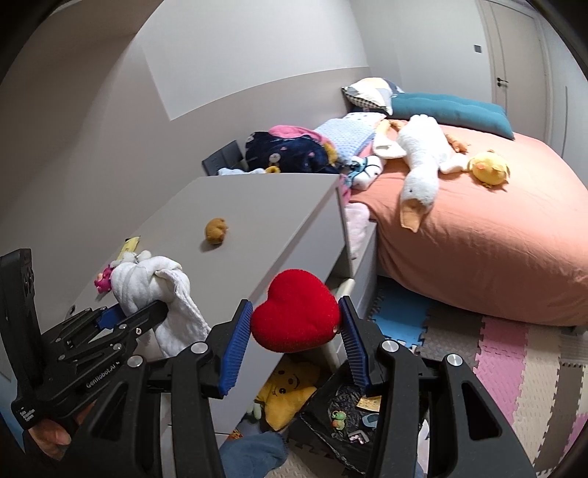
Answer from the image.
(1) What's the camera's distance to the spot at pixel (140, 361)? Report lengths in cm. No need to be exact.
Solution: 6 centimeters
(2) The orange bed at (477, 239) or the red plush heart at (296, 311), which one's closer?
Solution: the red plush heart
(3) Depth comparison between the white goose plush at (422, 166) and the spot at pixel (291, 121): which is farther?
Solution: the spot at pixel (291, 121)
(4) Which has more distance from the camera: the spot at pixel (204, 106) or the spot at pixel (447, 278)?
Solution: the spot at pixel (447, 278)
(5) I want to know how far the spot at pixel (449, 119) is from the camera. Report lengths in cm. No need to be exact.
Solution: 122 centimeters
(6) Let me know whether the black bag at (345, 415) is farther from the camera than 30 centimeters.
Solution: yes
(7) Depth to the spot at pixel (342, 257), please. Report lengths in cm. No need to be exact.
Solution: 57 centimeters
